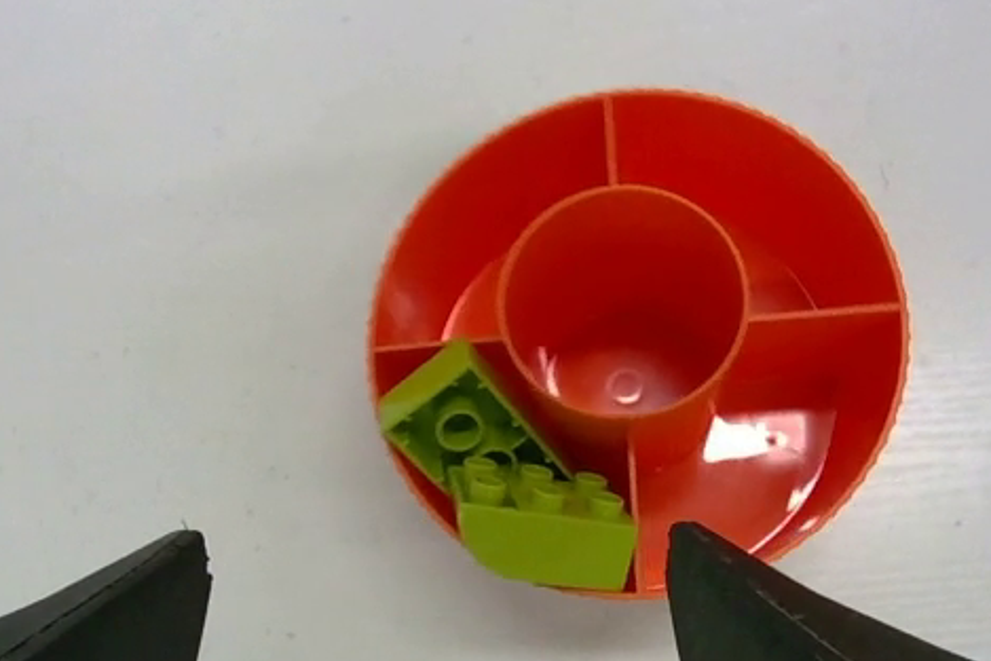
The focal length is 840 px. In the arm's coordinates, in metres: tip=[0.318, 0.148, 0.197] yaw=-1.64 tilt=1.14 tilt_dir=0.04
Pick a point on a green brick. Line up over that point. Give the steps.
Green brick: at (444, 414)
Going straight down, the gripper lands at: (505, 576)
Error right in the picture ≈ -0.016 m
Error up in the picture ≈ 0.045 m
Picture right, in the arm's axes = (cos(yaw), sin(yaw)) = (cos(-1.64), sin(-1.64)) = (-0.069, -0.998)
Picture up, in the arm's axes = (-sin(yaw), cos(yaw)) = (0.998, -0.069)
Move = error right × picture right + error up × picture up = -0.016 × (-0.069, -0.998) + 0.045 × (0.998, -0.069) = (0.046, 0.013) m
Target = tip + move = (0.318, 0.148) + (0.046, 0.013) = (0.364, 0.161) m
Distance to move = √(0.046² + 0.013²) = 0.048 m
Lined up before the move (within 0.02 m)? 0.048 ≥ 0.02, so no
